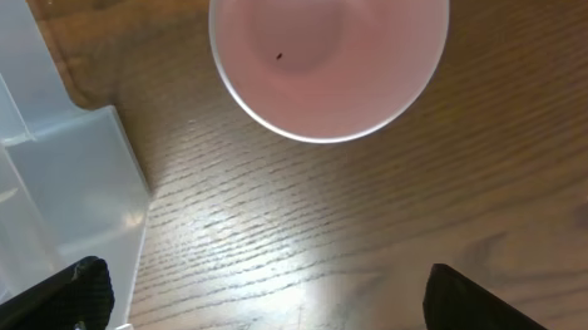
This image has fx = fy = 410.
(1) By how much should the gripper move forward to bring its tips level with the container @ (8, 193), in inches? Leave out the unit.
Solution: 4.7
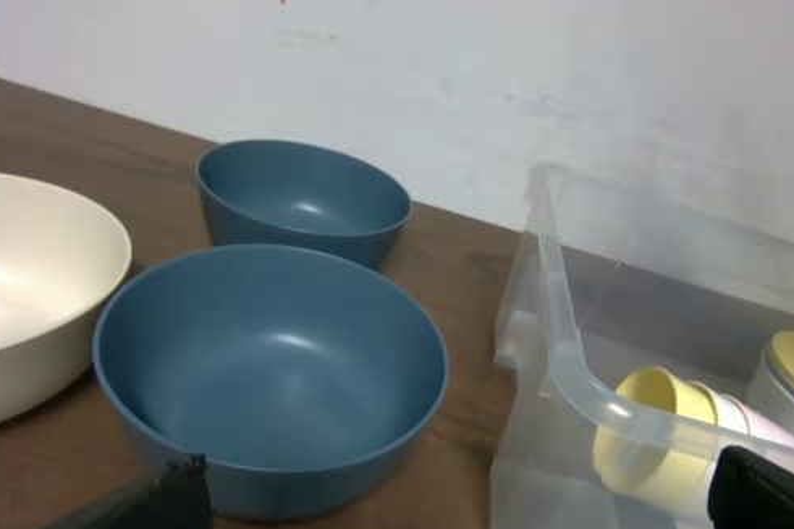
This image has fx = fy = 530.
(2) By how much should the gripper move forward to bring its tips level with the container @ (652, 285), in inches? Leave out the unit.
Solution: 12.7
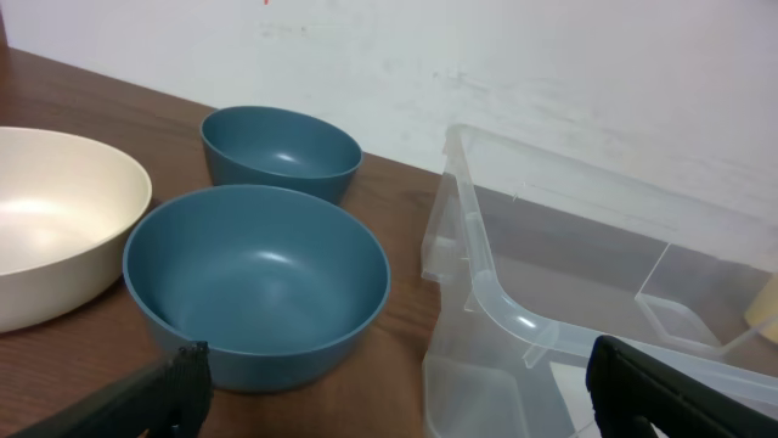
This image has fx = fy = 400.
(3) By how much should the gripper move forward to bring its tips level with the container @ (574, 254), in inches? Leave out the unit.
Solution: 12.8
